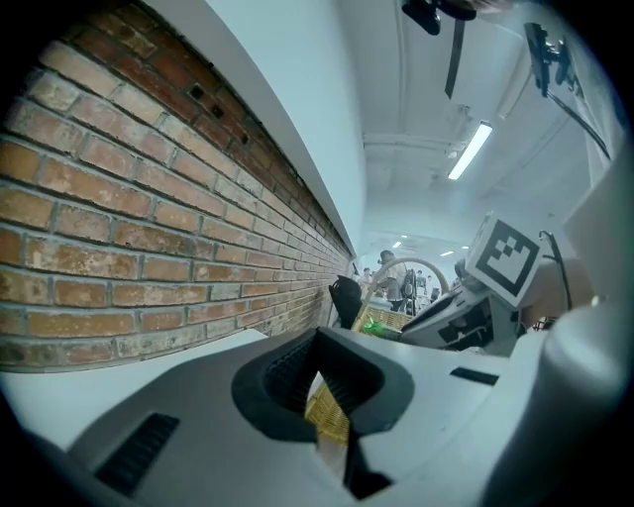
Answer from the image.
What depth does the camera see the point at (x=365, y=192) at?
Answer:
2.68 meters
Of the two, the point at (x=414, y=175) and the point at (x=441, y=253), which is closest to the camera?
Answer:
The point at (x=414, y=175)
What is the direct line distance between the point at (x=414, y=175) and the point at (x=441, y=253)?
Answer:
2.42 meters
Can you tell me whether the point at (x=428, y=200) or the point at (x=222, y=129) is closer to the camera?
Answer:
The point at (x=222, y=129)
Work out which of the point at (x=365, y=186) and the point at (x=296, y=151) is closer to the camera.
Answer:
The point at (x=296, y=151)
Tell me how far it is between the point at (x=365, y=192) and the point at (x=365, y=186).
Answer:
0.13 meters
